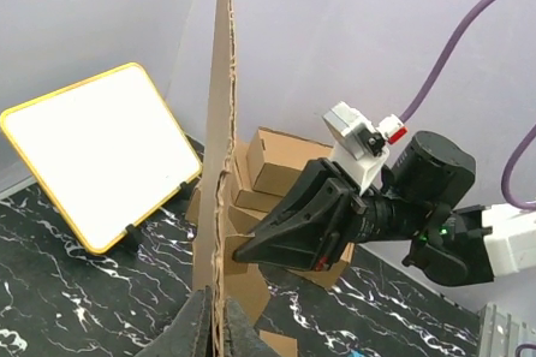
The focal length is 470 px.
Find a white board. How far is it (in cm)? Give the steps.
Position in the image: (100, 141)
Opposite edges: (64, 88), (151, 212)
Size in pixels = √((151 - 64)² + (212 - 88)²) = 151 px
True size ≈ 20.9 cm
Depth = focal length × true size / size in pixels = 470 × 20.9 / 151 = 65.1 cm
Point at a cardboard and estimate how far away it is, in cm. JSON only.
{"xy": [286, 345], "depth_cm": 63.1}
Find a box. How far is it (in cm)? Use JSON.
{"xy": [279, 155], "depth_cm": 69.5}
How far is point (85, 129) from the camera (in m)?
0.653
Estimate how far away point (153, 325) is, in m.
0.599
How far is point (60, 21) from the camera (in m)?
0.629
